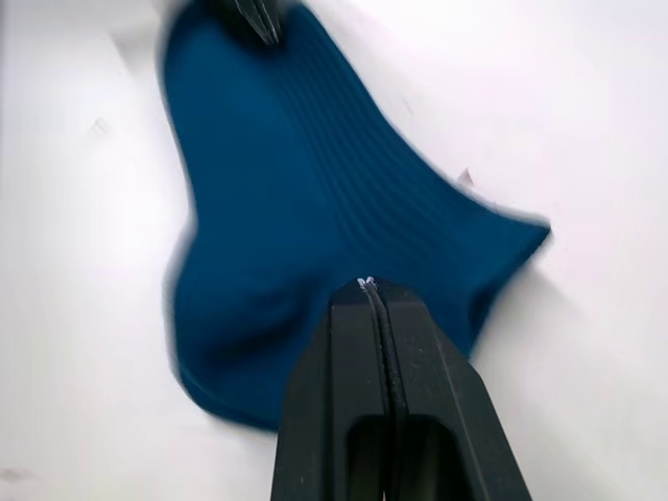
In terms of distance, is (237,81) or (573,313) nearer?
(573,313)

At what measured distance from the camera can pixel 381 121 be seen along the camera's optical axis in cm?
15.2

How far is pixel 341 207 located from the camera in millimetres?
135

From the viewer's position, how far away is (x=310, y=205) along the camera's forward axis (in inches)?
5.35

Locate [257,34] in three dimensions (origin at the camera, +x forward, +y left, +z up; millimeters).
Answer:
(176, 33, 93)

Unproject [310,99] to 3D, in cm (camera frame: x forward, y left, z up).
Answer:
(16.2, 0.9, 5.9)

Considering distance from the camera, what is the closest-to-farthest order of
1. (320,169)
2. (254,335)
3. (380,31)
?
(254,335), (320,169), (380,31)

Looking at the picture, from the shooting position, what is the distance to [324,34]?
176 millimetres

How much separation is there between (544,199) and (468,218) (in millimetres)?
38

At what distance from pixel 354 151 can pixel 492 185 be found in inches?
2.06

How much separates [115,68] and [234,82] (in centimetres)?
8.0

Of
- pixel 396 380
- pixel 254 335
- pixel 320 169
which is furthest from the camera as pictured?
pixel 320 169

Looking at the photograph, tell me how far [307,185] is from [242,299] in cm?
5.2

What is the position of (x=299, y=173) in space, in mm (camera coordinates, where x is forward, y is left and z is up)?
(144, 12, 26)

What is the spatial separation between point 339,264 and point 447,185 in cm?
4.7

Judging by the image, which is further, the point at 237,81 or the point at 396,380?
the point at 237,81

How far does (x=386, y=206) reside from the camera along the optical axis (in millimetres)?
133

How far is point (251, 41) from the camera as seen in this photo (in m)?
0.178

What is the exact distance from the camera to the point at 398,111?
0.177m

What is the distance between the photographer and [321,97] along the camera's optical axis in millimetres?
161

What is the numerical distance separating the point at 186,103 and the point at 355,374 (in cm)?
14.6

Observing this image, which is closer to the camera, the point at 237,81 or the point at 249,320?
the point at 249,320

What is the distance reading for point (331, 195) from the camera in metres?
0.138
